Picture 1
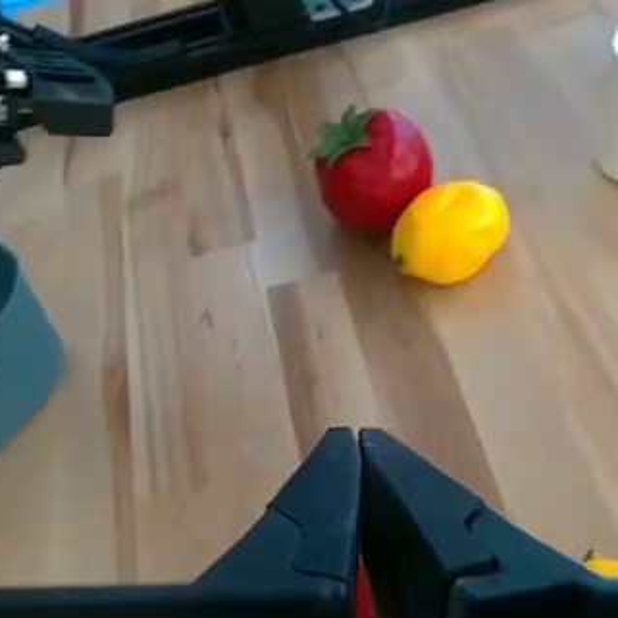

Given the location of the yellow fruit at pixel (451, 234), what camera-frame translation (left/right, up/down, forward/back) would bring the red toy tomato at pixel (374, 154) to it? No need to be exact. Right: 4 cm, down: 4 cm and back: 1 cm.
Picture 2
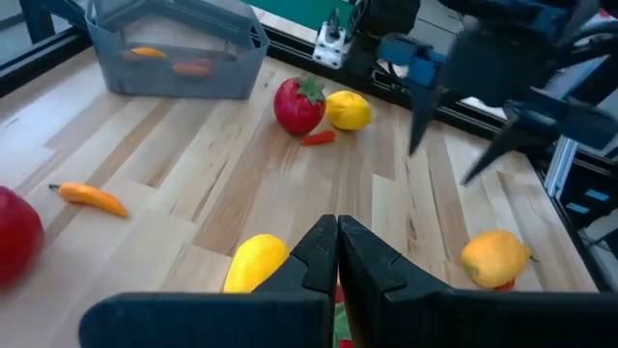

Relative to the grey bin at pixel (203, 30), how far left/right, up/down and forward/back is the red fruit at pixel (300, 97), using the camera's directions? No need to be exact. Right: 16 cm, down: 14 cm and back: 13 cm.
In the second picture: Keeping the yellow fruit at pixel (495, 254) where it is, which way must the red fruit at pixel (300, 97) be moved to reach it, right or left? Right.
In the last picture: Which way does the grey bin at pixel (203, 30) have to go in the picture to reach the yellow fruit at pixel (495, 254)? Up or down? Down.
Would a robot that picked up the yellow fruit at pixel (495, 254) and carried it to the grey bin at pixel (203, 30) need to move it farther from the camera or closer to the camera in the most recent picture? Farther.
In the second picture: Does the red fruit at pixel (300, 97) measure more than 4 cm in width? Yes.
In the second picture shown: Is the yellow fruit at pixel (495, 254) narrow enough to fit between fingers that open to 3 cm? No.
